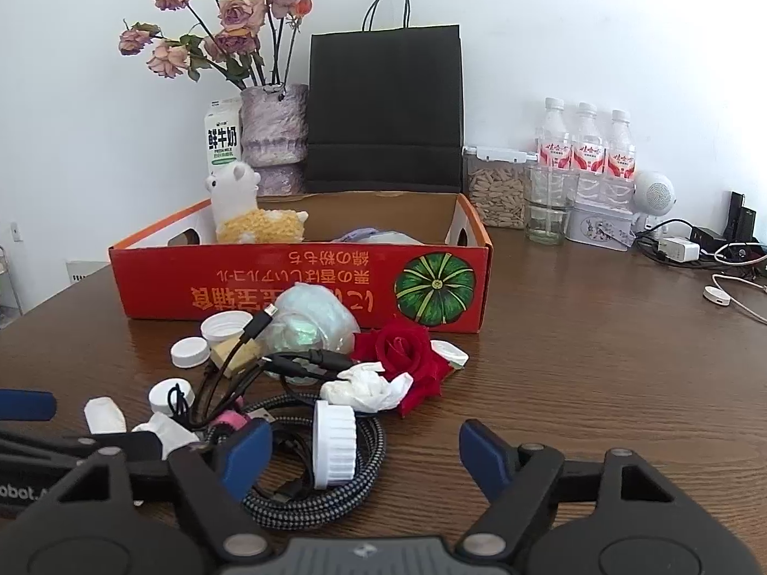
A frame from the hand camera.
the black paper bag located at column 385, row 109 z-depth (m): 0.57
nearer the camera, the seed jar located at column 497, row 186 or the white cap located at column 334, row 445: white cap
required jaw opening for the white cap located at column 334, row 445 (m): 0.02
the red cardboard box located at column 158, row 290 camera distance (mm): 323
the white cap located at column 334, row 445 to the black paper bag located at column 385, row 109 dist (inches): 22
